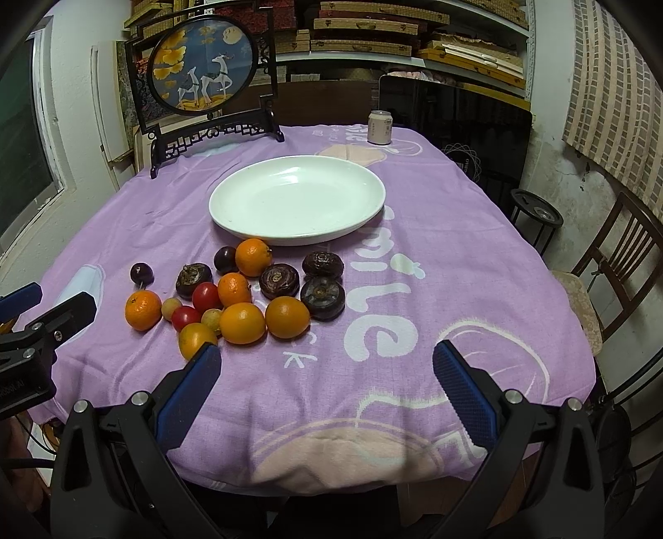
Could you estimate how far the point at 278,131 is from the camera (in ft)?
2.114

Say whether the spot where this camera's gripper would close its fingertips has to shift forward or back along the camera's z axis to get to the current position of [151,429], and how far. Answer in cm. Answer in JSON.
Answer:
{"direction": "back", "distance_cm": 7.8}

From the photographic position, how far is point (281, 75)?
107.1cm

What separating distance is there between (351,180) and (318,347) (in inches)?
11.63

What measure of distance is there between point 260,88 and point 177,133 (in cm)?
78.8

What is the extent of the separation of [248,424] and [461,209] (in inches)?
16.03

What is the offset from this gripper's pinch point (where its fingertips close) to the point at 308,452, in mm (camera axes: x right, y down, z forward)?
(-14, 88, 13)

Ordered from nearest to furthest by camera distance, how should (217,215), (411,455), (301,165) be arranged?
(411,455)
(217,215)
(301,165)

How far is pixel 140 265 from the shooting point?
0.251 m

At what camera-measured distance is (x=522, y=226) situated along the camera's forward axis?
4.151 ft

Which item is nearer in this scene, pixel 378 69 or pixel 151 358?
pixel 151 358

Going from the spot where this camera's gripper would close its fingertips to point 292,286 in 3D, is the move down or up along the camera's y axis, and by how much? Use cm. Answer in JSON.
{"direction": "up", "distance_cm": 2.1}

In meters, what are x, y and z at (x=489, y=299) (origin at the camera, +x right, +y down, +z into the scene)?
(0.174, 0.032, 0.236)

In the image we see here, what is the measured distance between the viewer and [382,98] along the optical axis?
105.0 cm

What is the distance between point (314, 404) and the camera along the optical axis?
168 mm

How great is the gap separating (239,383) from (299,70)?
1477 mm

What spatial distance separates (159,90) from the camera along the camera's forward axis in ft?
1.404

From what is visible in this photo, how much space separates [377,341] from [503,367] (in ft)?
0.401

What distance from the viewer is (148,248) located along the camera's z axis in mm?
305

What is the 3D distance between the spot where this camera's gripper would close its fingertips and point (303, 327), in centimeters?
8.3

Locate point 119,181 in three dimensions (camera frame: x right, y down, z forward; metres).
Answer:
(-1.321, -0.563, 1.130)

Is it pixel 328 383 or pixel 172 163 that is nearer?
pixel 328 383

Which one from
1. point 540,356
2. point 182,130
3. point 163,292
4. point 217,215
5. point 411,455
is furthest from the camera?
point 182,130

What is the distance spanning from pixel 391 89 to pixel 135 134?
5.009 ft

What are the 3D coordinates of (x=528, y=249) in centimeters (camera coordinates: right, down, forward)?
(29.3, -3.1, 28.9)

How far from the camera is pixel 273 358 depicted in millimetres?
199
